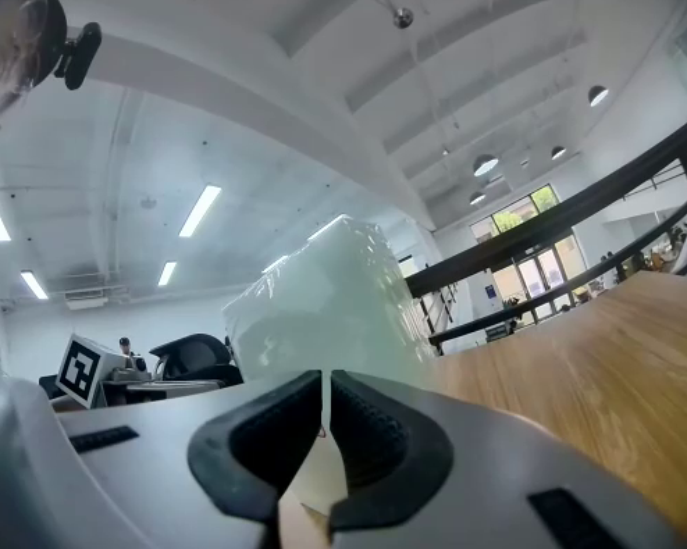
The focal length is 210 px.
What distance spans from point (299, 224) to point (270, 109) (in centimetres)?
512.6

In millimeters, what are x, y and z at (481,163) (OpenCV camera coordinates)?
(2433, -1908, 3078)

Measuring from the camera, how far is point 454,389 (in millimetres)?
410

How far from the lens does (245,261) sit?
265.16 inches

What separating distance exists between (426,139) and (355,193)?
2.26 metres

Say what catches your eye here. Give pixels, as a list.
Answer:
- box [323,298]

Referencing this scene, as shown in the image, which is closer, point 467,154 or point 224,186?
point 224,186

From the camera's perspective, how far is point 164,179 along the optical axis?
2.42 meters

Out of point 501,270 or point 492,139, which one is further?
point 501,270

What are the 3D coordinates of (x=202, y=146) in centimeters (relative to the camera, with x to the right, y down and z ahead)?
(-195.9, -180.5, 230.7)

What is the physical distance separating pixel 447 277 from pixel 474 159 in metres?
6.70

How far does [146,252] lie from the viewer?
12.024 ft

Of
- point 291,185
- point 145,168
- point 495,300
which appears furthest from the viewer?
point 495,300

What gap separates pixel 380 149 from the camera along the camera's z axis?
12.912ft

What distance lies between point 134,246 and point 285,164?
3699 millimetres

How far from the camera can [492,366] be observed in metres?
0.42

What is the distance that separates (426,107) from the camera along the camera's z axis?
3.29 metres

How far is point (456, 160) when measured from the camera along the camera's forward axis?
16.782 feet
